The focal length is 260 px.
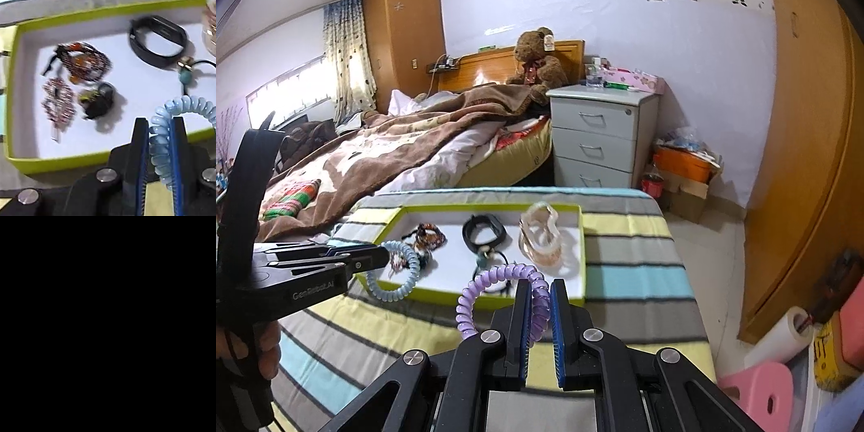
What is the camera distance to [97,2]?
310 millimetres

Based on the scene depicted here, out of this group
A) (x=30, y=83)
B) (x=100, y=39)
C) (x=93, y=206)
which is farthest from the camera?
(x=100, y=39)

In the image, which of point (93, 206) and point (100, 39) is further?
point (100, 39)

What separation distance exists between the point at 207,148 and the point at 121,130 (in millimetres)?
75

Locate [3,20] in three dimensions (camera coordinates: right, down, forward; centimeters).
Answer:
(-14.3, -10.8, 30.6)

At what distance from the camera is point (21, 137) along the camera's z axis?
0.214 meters

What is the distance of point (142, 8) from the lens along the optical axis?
25.9cm

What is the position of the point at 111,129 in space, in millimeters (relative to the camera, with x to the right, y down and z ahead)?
(3, 19, 219)

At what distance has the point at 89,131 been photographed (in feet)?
0.721

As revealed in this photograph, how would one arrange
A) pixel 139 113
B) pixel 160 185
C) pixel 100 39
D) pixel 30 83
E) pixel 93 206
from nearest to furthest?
1. pixel 93 206
2. pixel 160 185
3. pixel 139 113
4. pixel 30 83
5. pixel 100 39

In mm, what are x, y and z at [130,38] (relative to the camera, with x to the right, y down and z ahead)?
(22, -70, 250)

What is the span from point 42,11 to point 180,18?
0.577 feet

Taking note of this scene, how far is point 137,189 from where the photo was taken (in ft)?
0.262

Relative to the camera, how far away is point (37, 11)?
1.013 feet

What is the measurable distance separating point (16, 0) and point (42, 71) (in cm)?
14.5

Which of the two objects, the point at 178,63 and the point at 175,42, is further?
the point at 175,42

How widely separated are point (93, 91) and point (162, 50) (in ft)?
0.303

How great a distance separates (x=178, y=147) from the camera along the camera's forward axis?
0.095 meters

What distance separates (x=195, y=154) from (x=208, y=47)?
19.4cm

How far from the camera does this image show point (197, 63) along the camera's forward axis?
0.756 feet

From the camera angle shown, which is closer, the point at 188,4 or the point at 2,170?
the point at 2,170

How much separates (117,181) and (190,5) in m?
0.244

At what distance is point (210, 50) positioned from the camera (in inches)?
9.83
